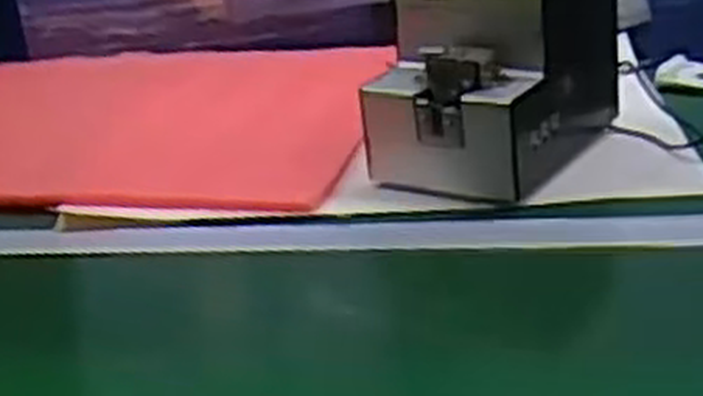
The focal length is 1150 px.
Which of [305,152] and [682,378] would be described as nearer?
[305,152]

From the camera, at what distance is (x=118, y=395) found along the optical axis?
1.473m

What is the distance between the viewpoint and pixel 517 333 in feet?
4.186

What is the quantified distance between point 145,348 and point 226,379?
0.110 metres

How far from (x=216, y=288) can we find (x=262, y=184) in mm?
323

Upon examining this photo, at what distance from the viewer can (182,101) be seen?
3.757 feet

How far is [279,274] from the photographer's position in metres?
1.357

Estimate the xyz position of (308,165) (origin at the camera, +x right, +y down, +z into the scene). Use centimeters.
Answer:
(-4.0, -3.1, 108.9)

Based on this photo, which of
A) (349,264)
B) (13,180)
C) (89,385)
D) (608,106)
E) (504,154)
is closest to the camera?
(504,154)

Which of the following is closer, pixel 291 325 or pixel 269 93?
pixel 269 93

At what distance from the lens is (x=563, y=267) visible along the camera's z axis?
125.3 centimetres

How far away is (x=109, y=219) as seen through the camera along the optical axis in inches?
34.39

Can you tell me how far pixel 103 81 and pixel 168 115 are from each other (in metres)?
0.079

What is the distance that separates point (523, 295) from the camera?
1271 mm

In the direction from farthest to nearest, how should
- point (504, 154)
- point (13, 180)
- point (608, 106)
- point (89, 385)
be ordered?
1. point (89, 385)
2. point (13, 180)
3. point (608, 106)
4. point (504, 154)

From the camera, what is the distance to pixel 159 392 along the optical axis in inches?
57.06

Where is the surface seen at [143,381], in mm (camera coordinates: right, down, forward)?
(-263, 232, 1449)

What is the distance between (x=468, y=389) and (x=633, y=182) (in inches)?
20.30

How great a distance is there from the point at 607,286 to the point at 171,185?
0.477 m

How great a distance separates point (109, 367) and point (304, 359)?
10.60 inches

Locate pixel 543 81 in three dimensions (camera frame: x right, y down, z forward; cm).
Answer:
(13.6, -8.3, 82.5)

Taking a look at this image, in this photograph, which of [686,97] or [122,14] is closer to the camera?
[686,97]

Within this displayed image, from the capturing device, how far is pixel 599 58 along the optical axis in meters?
0.919
